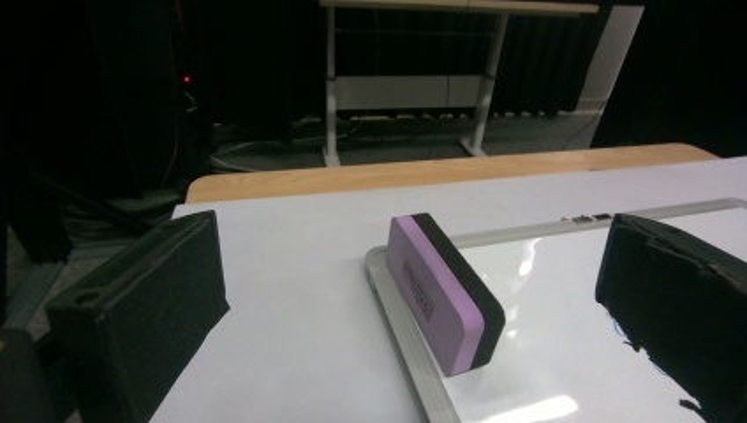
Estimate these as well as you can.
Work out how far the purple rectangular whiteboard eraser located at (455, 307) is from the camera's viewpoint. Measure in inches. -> 8.3 inches
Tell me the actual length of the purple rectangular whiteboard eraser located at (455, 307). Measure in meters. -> 0.109 meters
